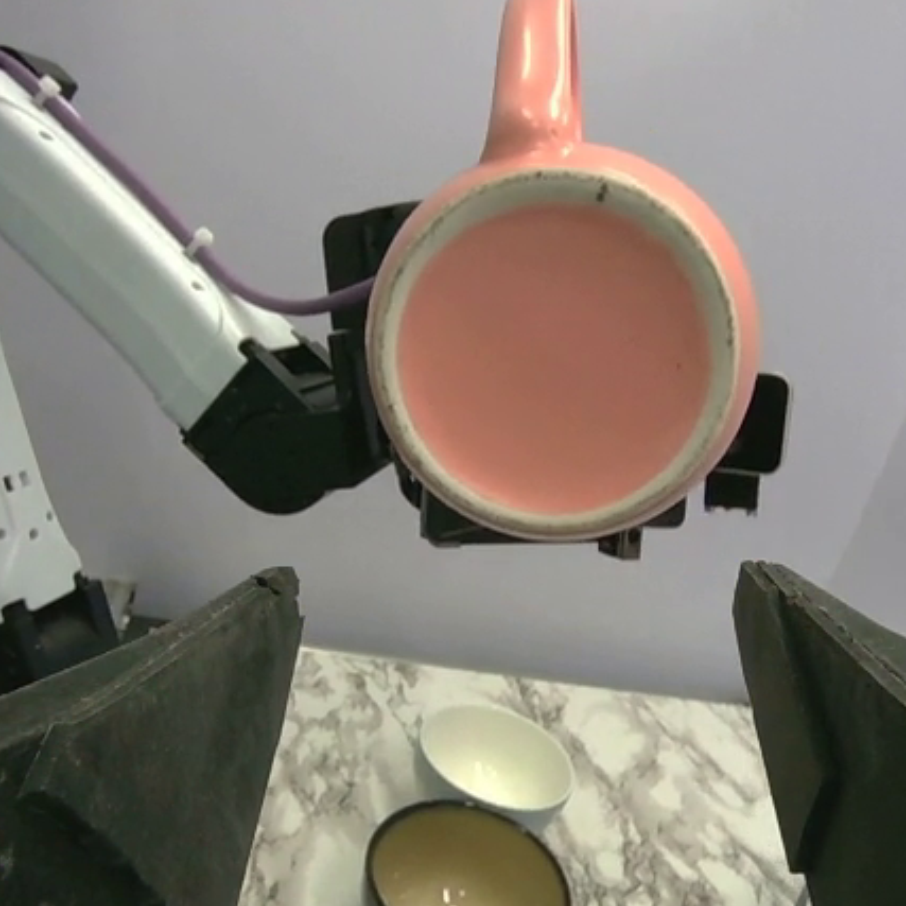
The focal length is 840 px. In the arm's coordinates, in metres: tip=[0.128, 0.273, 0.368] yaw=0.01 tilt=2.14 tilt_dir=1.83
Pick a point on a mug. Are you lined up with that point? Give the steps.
Mug: at (559, 346)
Where the gripper would land, going straight down: below the picture
Offset right in the picture ≈ -0.009 m
Offset up in the picture ≈ -0.010 m, ignoring height (the point only appears above the landing spot because of the viewpoint)
Picture right, in the arm's axes = (cos(yaw), sin(yaw)) = (cos(0.01), sin(0.01)) = (1.000, 0.010)
Picture up, in the arm's axes = (-sin(yaw), cos(yaw)) = (-0.010, 1.000)
Move = offset right · picture right + offset up · picture up = -0.009 · (1.000, 0.010) + (-0.010) · (-0.010, 1.000) = (-0.009, -0.010) m
Goal = tip + move = (0.128, 0.273) + (-0.009, -0.010) = (0.119, 0.263) m
Length of the move = √((-0.009)² + (-0.010)²) = 0.013 m
Lined up (within 0.02 m)? 0.013 < 0.02, so yes
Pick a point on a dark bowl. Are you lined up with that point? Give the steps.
Dark bowl: at (467, 887)
Where the gripper would land, going straight down: below the picture
Offset right in the picture ≈ 0.065 m
Offset up in the picture ≈ 0.299 m
Picture right, in the arm's axes = (cos(yaw), sin(yaw)) = (cos(0.01), sin(0.01)) = (1.000, 0.010)
Picture up, in the arm's axes = (-sin(yaw), cos(yaw)) = (-0.010, 1.000)
Move = offset right · picture right + offset up · picture up = 0.065 · (1.000, 0.010) + 0.299 · (-0.010, 1.000) = (0.062, 0.300) m
Goal = tip + move = (0.128, 0.273) + (0.062, 0.300) = (0.190, 0.573) m
Length of the move = √(0.062² + 0.300²) = 0.306 m
Lined up (within 0.02 m)? 0.306 ≥ 0.02, so no
